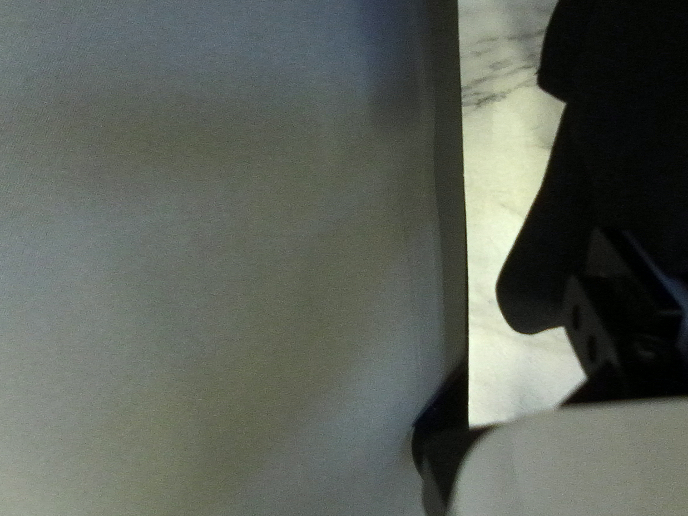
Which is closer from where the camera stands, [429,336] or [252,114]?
[252,114]

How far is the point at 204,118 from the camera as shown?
20.9 cm

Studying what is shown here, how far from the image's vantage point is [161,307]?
22.5cm

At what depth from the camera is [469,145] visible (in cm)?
28.6

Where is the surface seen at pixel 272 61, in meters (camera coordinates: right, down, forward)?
(-0.025, -0.069, 0.220)

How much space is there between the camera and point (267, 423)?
29.3 centimetres

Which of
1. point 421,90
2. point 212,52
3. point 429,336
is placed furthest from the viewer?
point 429,336

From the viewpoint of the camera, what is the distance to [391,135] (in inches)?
10.86

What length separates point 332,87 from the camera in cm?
24.3

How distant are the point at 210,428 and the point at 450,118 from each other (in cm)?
17.7

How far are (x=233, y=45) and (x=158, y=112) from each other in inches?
1.34

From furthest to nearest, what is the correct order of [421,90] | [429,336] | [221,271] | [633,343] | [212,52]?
[429,336] > [421,90] > [221,271] > [212,52] > [633,343]

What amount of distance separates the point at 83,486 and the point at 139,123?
0.135 meters

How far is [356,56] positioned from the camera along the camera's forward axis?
0.245 metres

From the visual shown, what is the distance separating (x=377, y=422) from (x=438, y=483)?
0.276 m

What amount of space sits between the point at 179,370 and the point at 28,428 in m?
0.055

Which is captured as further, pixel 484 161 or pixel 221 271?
pixel 484 161

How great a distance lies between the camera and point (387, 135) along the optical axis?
0.274 metres

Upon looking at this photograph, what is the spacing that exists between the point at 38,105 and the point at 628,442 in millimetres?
168

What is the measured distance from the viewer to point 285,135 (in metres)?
0.235

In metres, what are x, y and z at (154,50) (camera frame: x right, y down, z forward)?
(-0.057, -0.062, 0.190)

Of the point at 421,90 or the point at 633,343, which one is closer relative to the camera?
the point at 633,343

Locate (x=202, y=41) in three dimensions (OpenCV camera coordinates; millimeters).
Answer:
(-45, -69, 199)
